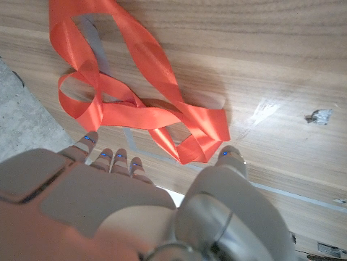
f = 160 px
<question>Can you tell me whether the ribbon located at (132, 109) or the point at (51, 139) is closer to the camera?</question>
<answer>The ribbon located at (132, 109)</answer>
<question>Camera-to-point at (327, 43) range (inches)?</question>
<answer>5.6 inches</answer>
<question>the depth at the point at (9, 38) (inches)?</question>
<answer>8.4 inches</answer>
